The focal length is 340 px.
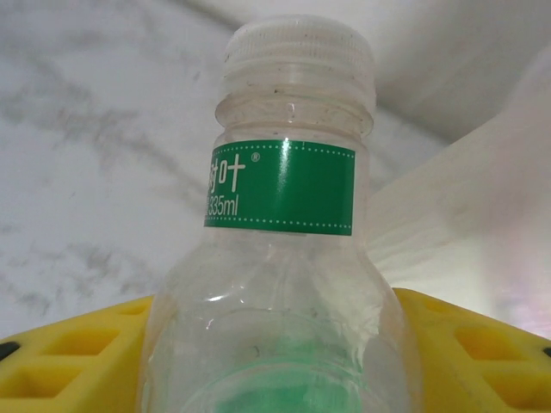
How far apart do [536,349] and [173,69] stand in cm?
43.2

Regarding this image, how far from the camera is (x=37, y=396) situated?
60mm

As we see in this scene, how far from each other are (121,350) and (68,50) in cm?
40.9

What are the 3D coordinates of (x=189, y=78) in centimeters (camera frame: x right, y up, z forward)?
(-10.4, 15.6, 41.4)

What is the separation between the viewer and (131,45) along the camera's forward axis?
0.396m

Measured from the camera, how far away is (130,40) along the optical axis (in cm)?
39.8

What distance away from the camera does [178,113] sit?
0.393 metres

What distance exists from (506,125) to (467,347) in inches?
7.05

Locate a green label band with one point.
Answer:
(284,189)

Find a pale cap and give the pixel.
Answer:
(297, 52)

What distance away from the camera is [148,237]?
33.6 cm

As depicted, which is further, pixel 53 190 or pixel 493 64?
pixel 493 64

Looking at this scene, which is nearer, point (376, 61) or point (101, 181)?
point (101, 181)

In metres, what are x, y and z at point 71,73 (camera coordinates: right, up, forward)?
(-0.218, 0.141, 0.357)

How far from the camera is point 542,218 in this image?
15.8cm

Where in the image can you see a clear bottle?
(284, 258)

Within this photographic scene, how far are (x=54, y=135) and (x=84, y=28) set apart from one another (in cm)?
14.0

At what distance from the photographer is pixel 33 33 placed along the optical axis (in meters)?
0.354

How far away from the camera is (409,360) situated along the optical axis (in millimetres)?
70

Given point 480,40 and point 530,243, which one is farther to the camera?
point 480,40
